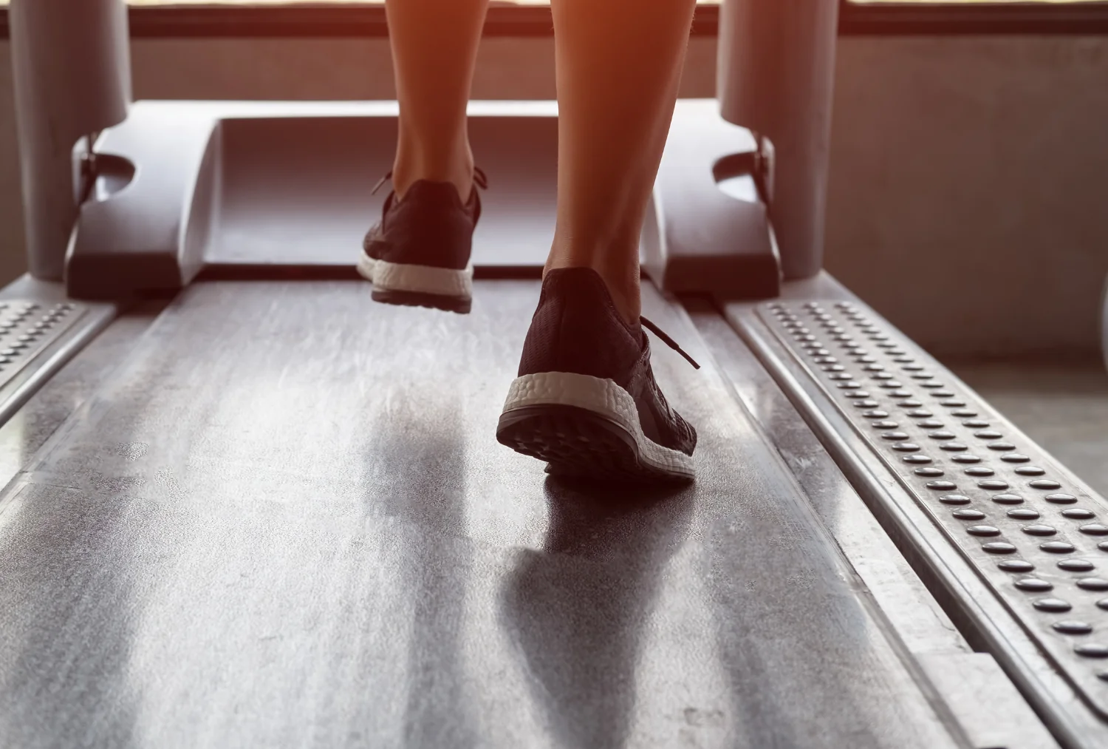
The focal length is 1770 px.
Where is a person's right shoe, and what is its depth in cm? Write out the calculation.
Position in the image: (592, 390)
Edge pixels: (543, 281), (638, 478)
Span in pixels = sqrt((638 - 543)^2 + (478 - 281)^2) = 219 px
Actual span ≈ 14.2 cm
Depth = focal length * actual span / span in pixels = 1770 * 14.2 / 219 = 114.8 cm
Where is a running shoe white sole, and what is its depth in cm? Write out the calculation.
Position in the image: (585, 429)
Edge pixels: (507, 398), (693, 472)
Span in pixels = sqrt((693 - 507)^2 + (472 - 398)^2) = 200 px
Actual span ≈ 12.8 cm
Depth = focal length * actual span / span in pixels = 1770 * 12.8 / 200 = 113.3 cm
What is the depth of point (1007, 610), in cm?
103.9
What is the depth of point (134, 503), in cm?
118.3
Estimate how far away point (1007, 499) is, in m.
1.194
